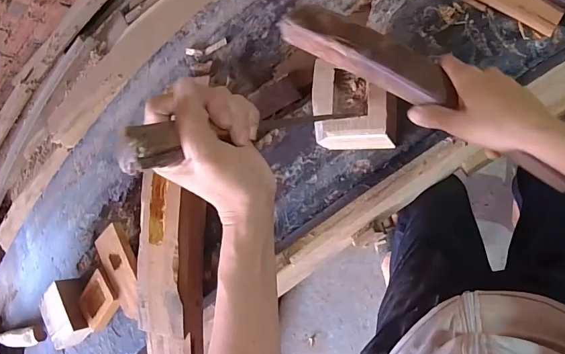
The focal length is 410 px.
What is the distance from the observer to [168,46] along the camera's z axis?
0.654 metres

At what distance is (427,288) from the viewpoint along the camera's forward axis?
489 millimetres

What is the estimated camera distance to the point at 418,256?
55.9 centimetres

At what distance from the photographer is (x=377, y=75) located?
39.0cm

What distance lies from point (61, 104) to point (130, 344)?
0.805 m

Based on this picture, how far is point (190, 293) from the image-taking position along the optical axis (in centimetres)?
52.4

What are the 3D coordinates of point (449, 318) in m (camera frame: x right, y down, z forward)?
(0.162, 0.137, 0.362)

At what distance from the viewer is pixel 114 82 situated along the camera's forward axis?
40.38 inches

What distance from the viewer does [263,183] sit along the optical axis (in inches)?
12.29

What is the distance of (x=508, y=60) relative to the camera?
1.406 ft

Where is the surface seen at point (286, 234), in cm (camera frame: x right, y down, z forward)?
(0.5, 7.4, 53.1)

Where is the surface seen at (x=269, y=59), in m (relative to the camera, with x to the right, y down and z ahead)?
(-0.024, -0.170, 0.583)

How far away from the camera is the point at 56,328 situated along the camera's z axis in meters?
0.628
